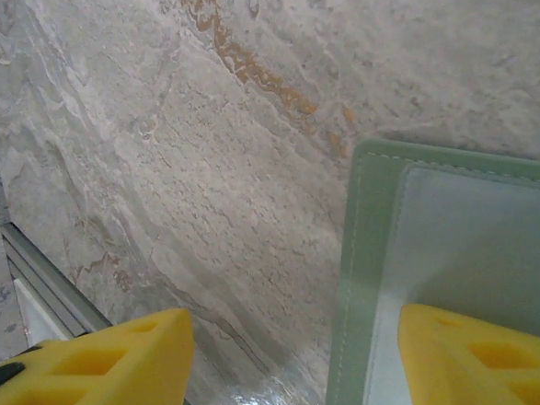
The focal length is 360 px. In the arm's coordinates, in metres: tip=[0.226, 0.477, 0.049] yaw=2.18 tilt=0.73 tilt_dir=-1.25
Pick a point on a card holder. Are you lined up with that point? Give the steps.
Card holder: pixel (364, 271)
Where the gripper would land, going straight down: (352, 281)
Offset right in the image ≈ 0.005 m
Offset up in the image ≈ 0.005 m
Image right, in the arm's axes = (cos(yaw), sin(yaw)) = (cos(2.18), sin(2.18)) = (-0.572, 0.820)
Image up, in the arm's axes = (-sin(yaw), cos(yaw)) = (-0.820, -0.572)
Move = offset right * image right + offset up * image up = 0.005 * (-0.572, 0.820) + 0.005 * (-0.820, -0.572) = (-0.007, 0.001) m
Target = tip + move = (0.226, 0.477) + (-0.007, 0.001) = (0.219, 0.478) m
Distance to move = sqrt((-0.007)^2 + 0.001^2) = 0.007 m
Lined up (within 0.02 m)? 0.007 < 0.02, so yes
